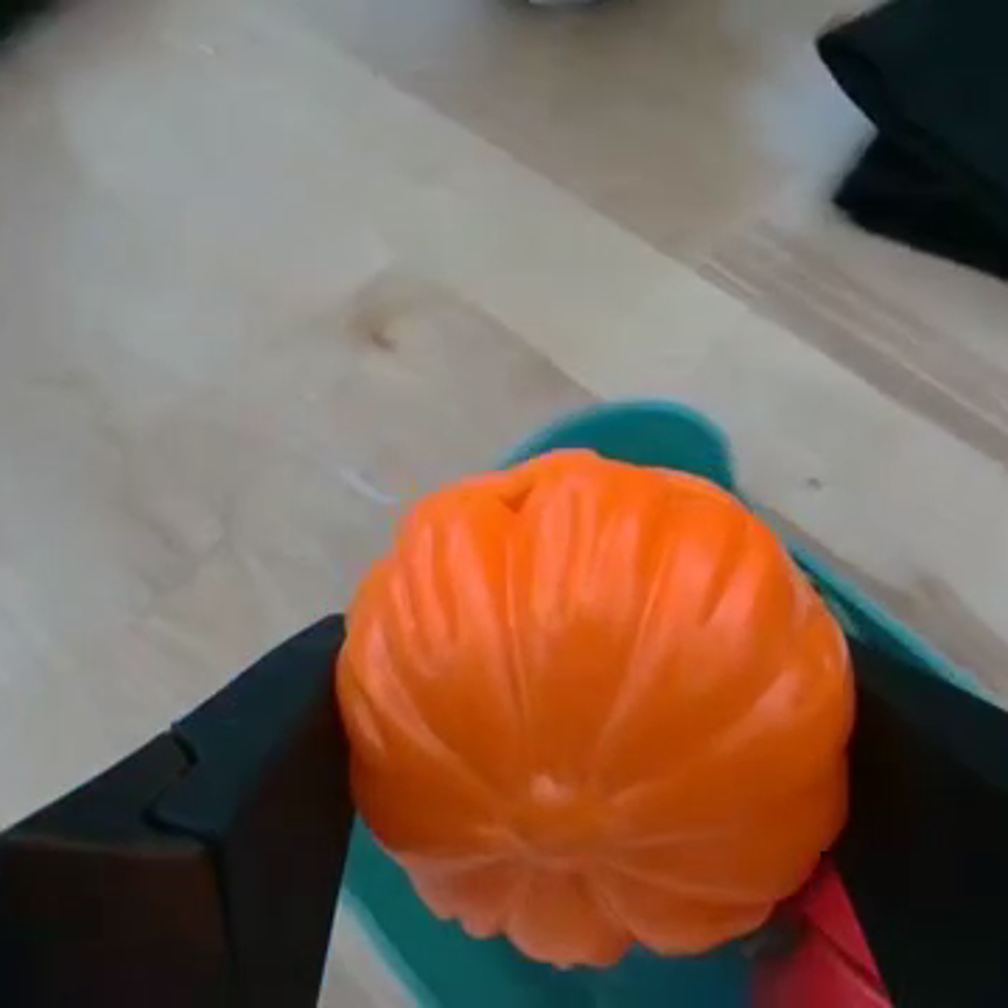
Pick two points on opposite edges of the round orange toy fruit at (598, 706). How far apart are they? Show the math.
Real size ≈ 4.3 cm
Endpoints: (559, 455), (635, 942)
Apparent size = √((635 - 559)² + (942 - 455)²) = 493 px
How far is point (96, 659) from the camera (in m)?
0.233
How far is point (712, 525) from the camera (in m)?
0.079
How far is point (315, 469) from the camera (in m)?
0.247
